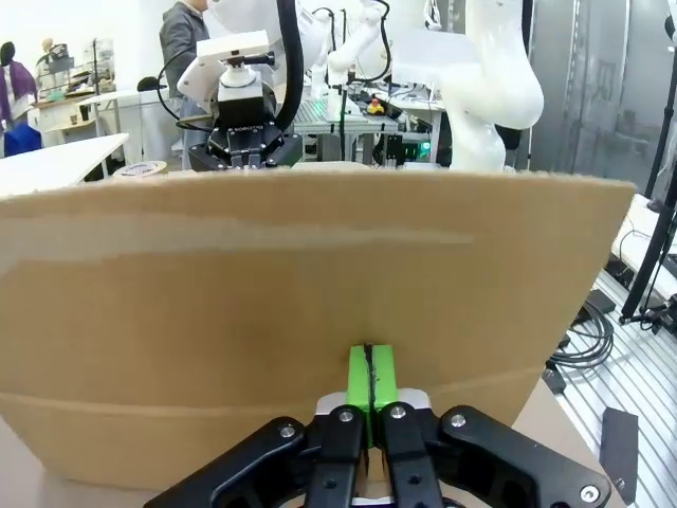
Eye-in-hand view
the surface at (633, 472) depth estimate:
12.8 inches
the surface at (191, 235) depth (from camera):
4.2 inches
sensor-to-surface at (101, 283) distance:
4.4 inches
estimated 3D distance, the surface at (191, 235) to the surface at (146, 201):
0.7 inches
